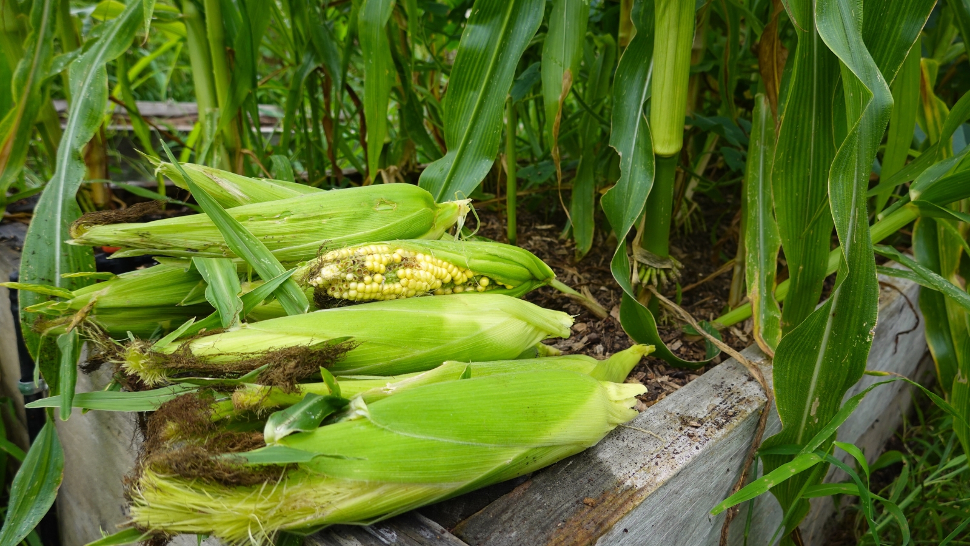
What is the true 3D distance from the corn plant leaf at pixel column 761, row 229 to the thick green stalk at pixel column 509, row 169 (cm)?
24.9 cm
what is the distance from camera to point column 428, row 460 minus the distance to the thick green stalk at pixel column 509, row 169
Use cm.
-34.9 cm
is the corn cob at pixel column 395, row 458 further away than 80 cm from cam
No
